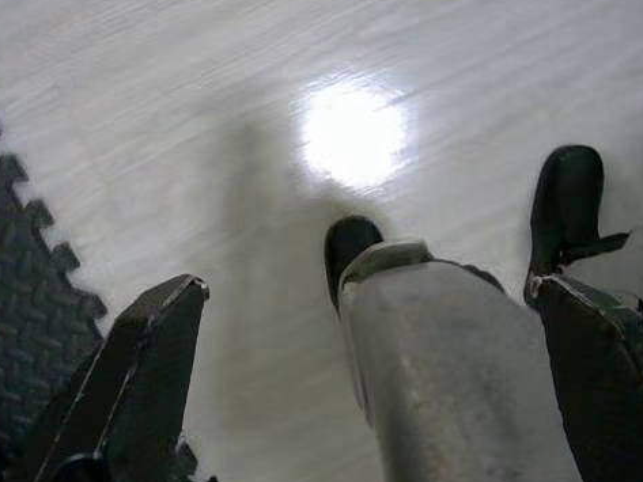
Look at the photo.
Kindly provide the distance between point (x=320, y=95) and point (x=113, y=394). Measure in m. Tell me briefly. Answer: It comes to 0.535 metres.
quick q: point (x=113, y=394) farther from cam than point (x=264, y=95)? Answer: Nope.
How far would I have to move to get from point (x=347, y=213) to point (x=264, y=95) in a straight line? Measure in m. Tell me briefly. Answer: Best guess: 0.152 metres.
